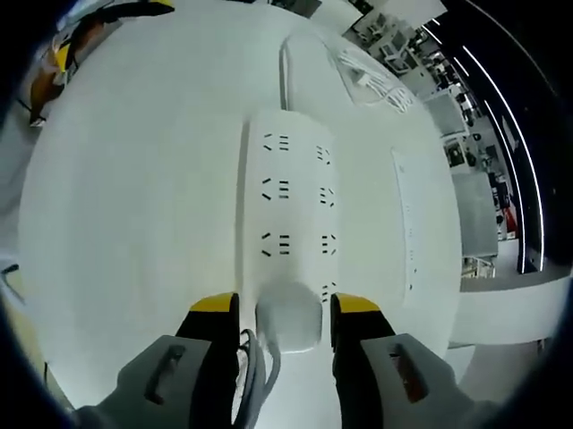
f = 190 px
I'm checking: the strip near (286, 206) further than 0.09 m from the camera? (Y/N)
Y
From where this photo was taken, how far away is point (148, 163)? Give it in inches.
I'd estimate 5.4 in.
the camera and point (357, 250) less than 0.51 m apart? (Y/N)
Y
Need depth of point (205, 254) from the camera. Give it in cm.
The camera is 15.3 cm from point (205, 254).
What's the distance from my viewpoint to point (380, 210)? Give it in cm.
I'd estimate 25.6 cm.
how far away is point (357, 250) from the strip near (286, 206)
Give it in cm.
I get 12.5 cm.
